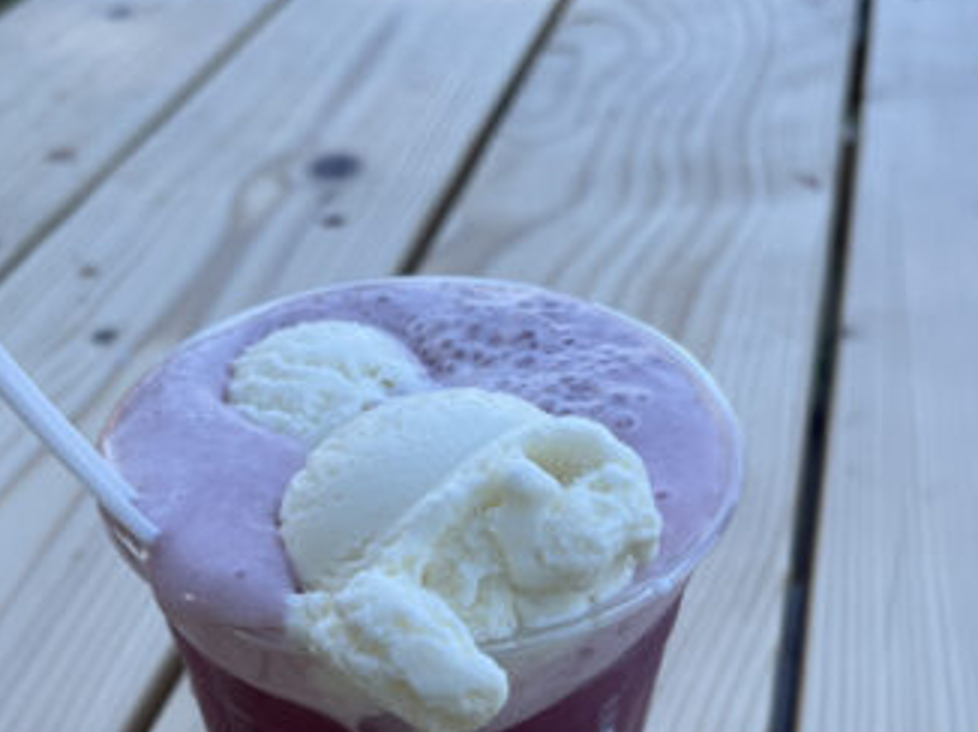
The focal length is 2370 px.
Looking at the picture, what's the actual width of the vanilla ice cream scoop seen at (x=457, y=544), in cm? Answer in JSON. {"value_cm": 5.8}
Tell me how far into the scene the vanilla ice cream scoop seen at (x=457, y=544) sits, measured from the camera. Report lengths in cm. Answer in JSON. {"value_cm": 35.4}
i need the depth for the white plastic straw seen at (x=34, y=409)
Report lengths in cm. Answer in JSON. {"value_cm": 37.0}
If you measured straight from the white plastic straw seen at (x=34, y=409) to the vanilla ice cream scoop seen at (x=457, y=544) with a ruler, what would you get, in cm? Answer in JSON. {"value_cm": 7.1}
